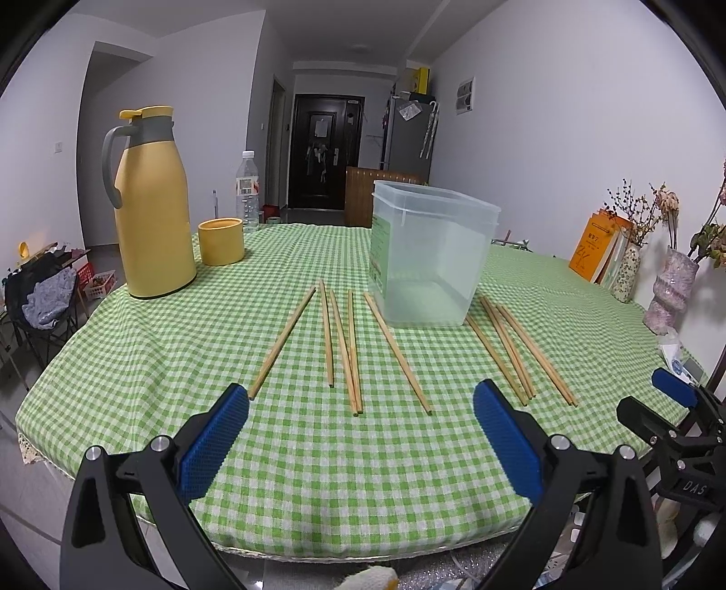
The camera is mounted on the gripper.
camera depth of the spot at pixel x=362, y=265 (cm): 55.7
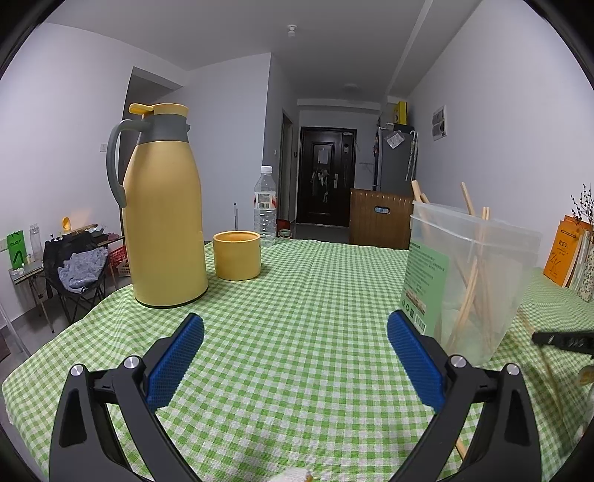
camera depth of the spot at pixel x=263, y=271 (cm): 47.6
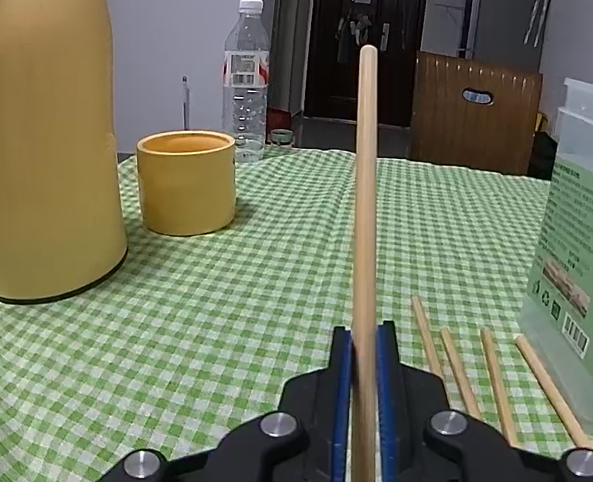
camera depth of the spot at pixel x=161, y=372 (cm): 23.9
